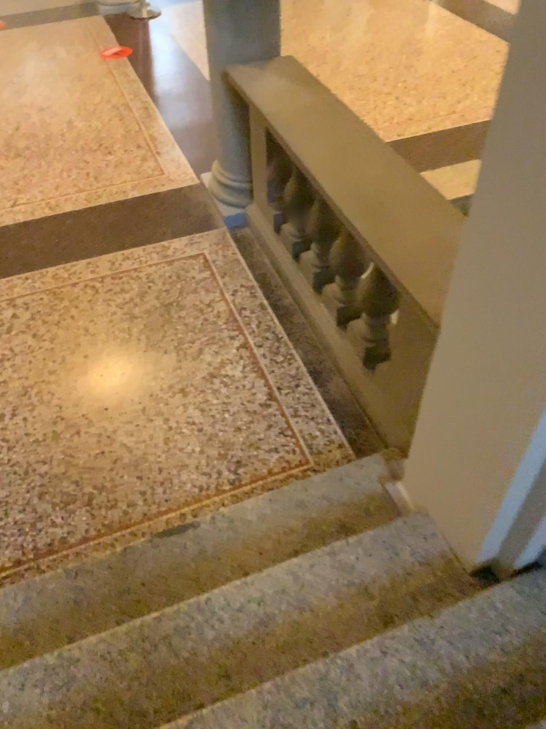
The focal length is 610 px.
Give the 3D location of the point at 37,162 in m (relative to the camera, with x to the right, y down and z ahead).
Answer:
(-1.65, -1.37, 4.28)

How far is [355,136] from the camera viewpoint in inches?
98.0

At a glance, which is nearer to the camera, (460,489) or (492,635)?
(492,635)

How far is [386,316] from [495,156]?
1.30 metres

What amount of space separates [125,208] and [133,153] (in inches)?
30.2

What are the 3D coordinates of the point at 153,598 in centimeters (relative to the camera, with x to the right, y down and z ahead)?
(-37, 76, 191)

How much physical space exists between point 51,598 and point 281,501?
817 mm

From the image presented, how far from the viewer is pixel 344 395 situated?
2670 millimetres

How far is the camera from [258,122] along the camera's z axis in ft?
10.1

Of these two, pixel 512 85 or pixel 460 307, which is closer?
pixel 512 85

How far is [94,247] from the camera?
11.6 ft

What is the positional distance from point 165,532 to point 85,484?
46cm

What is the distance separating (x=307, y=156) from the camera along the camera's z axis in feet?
7.81

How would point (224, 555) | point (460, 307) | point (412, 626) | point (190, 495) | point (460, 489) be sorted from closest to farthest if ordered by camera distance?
point (460, 307) → point (412, 626) → point (460, 489) → point (224, 555) → point (190, 495)

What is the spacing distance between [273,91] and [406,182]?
0.98 meters

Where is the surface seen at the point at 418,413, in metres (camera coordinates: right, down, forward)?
(0.43, 0.17, 1.80)

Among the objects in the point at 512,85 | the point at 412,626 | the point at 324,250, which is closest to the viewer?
the point at 512,85

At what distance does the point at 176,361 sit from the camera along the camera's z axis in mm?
2879

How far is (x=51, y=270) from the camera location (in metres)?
3.40

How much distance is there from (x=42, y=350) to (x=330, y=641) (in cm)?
200

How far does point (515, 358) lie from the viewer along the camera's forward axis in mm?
1292

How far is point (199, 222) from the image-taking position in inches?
144
